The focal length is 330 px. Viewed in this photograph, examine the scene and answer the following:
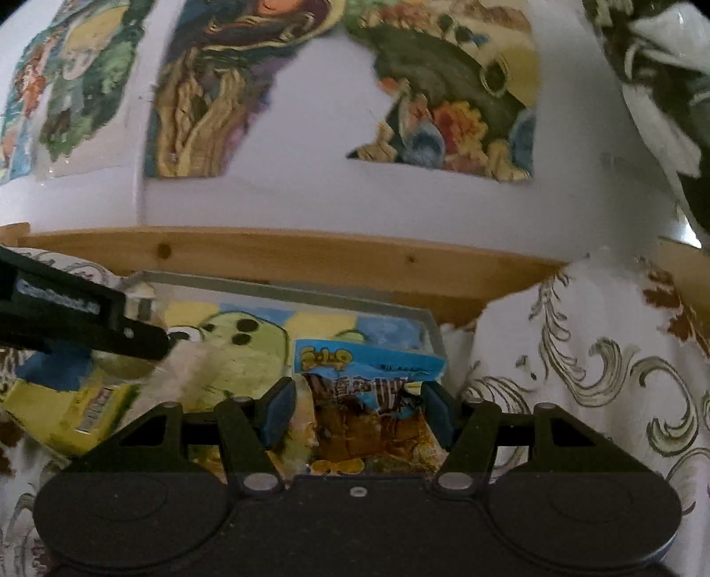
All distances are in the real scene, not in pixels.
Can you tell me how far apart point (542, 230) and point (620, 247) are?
0.152 metres

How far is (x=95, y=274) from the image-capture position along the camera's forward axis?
0.295m

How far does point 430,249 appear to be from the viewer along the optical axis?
0.335 meters

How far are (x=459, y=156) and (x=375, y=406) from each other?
0.347 m

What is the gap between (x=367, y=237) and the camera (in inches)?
13.58

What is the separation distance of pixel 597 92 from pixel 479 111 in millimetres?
216

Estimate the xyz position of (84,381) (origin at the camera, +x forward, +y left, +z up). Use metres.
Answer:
(0.215, 0.244, -0.066)

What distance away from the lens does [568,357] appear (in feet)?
0.678

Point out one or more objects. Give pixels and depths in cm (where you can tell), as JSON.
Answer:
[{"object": "yellow packet", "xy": [76, 409]}, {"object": "floral white cloth", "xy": [599, 377], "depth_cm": 18.6}]

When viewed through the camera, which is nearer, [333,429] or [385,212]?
[333,429]

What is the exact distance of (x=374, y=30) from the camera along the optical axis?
0.315 metres

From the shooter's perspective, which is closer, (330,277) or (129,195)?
(330,277)

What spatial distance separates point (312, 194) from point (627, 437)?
39.5 centimetres

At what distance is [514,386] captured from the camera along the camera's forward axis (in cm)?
21.6

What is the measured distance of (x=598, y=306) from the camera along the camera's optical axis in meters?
0.216

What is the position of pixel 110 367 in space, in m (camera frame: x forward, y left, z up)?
(0.142, 0.135, -0.033)

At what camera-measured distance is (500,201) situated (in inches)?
15.04

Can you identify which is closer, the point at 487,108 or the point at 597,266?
the point at 597,266
